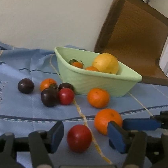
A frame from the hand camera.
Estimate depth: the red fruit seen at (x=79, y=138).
15.1 centimeters from the camera.
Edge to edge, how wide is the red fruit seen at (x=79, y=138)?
2.8 centimeters
